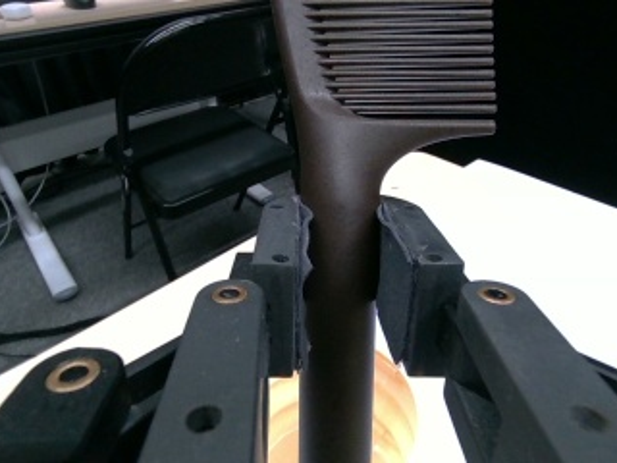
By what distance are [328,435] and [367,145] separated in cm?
7.2

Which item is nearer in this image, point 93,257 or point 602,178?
point 602,178

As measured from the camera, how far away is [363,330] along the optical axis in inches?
4.07

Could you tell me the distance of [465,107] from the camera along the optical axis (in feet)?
0.33

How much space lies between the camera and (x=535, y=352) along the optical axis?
0.06m

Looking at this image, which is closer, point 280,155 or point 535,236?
point 535,236

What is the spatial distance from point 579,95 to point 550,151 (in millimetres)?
151

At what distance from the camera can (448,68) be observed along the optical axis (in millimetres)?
99

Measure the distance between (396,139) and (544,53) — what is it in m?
1.12

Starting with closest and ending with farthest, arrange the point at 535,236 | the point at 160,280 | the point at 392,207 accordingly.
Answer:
the point at 392,207 → the point at 535,236 → the point at 160,280

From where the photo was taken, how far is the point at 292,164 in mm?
1089

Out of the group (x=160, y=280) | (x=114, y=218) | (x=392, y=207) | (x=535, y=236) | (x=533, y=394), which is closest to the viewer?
(x=533, y=394)

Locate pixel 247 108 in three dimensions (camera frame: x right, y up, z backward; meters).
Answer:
(-0.324, 0.654, -2.234)

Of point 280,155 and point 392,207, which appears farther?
point 280,155

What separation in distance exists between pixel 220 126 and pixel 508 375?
3.866ft

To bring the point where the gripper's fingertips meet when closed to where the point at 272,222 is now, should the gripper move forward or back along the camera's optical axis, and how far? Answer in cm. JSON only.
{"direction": "back", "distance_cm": 1.7}

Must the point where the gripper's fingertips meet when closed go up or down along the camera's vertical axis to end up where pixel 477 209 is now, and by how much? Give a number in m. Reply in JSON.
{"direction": "up", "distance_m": 0.027}

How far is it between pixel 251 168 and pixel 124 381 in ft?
3.21

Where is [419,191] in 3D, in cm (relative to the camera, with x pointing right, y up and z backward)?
(13.4, 4.8, -50.6)

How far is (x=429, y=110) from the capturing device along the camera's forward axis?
0.10m

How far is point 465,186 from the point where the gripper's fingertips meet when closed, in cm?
44.1

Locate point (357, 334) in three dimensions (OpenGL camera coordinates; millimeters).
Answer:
(12, -25, -103)

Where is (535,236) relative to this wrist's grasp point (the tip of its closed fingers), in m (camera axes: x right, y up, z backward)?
(0.225, -0.003, -0.320)

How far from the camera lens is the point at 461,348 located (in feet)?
0.24

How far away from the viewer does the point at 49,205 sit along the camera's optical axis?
5.384ft

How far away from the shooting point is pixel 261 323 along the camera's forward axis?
0.07 metres

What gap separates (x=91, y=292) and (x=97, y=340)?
40.84 inches
